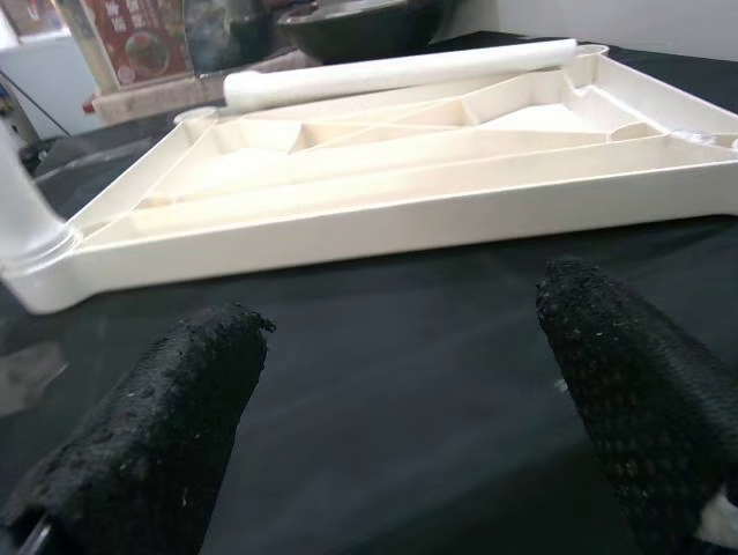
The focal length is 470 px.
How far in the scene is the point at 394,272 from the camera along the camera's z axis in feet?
0.82

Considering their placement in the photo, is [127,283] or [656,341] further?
[127,283]

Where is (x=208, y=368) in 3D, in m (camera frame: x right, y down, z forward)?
(-0.025, 0.014, 0.073)

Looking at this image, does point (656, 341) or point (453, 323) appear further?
point (453, 323)

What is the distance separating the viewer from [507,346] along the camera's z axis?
0.640ft

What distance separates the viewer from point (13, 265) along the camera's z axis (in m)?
0.25

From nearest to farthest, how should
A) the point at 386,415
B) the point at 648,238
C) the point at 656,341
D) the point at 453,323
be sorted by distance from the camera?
the point at 656,341 < the point at 386,415 < the point at 453,323 < the point at 648,238

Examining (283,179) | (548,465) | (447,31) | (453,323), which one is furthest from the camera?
(447,31)

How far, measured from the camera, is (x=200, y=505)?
72 mm

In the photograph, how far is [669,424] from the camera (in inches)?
2.38

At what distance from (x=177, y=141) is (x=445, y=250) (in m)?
0.31

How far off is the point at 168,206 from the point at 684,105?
1.151 ft

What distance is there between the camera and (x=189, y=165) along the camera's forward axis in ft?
1.32

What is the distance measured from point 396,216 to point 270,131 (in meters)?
0.25

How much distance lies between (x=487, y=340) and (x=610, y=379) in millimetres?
127

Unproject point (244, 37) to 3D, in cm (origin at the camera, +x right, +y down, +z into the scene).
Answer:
(-23.3, -44.8, 87.4)

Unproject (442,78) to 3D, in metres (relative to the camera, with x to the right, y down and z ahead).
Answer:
(0.072, -0.193, 0.453)

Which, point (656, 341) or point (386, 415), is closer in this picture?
point (656, 341)

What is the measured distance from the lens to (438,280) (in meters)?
0.24

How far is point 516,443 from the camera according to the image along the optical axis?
0.515 ft

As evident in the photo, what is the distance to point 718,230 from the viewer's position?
240mm

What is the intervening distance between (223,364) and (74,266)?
236 mm

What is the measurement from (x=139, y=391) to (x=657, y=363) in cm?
7.1
